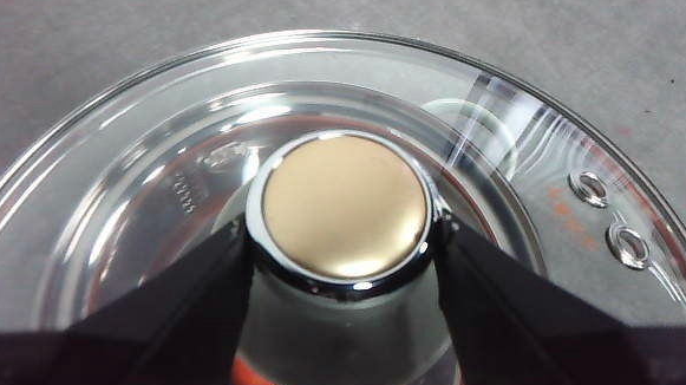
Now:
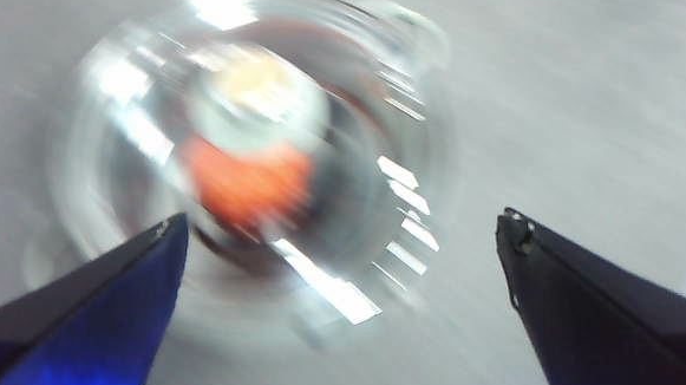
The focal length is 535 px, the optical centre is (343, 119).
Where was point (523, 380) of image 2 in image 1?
out of view
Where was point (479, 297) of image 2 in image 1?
out of view
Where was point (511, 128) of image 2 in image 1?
hidden
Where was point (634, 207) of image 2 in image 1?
out of view
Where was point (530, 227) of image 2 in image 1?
on the gripper
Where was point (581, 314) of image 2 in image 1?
on the gripper
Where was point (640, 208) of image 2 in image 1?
out of view
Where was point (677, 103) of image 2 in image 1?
out of view
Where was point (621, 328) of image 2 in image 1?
on the gripper
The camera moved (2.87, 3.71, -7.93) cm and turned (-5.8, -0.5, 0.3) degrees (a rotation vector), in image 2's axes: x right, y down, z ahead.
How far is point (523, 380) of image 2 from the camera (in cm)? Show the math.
In image 1: out of view, so can't triangulate
Depth by eye ≈ 41.3 cm
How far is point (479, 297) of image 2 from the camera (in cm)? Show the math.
In image 1: out of view, so can't triangulate
Depth by eye ≈ 44.1 cm
